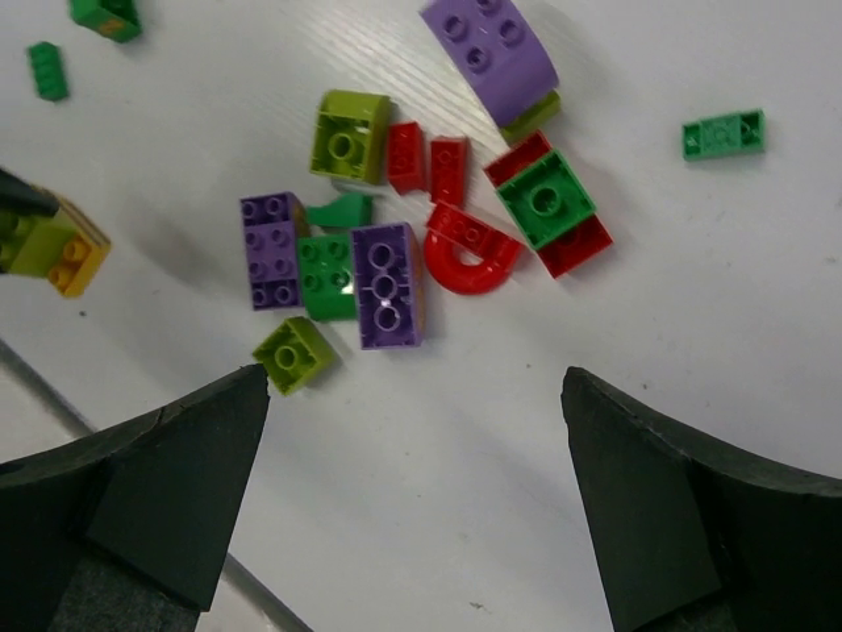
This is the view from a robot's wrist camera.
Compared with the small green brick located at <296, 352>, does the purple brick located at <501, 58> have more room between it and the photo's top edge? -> No
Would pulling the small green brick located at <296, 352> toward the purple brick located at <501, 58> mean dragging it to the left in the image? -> No
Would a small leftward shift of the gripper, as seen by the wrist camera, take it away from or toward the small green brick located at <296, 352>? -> Toward
